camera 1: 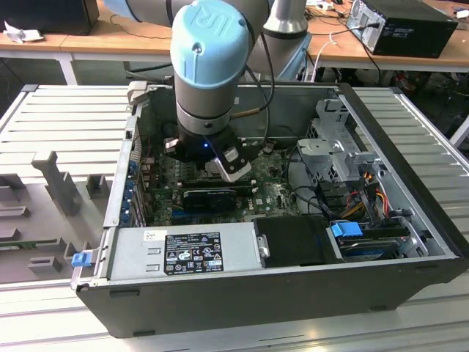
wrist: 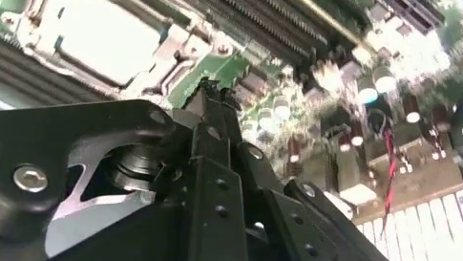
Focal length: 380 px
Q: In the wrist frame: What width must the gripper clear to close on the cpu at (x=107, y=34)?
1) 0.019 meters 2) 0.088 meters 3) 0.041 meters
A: 3) 0.041 meters
